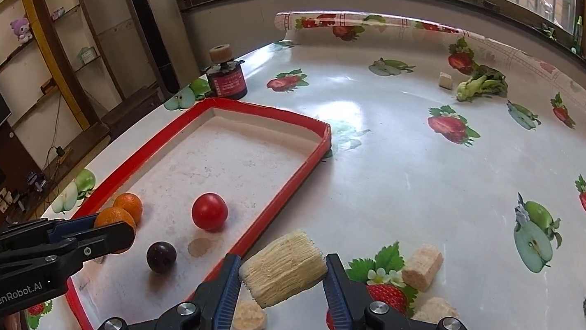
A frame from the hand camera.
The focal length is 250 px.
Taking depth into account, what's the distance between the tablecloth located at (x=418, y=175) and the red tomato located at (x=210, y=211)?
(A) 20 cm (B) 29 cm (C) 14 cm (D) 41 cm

A

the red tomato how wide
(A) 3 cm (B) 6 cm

A

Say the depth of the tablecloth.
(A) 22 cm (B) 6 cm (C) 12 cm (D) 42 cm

A

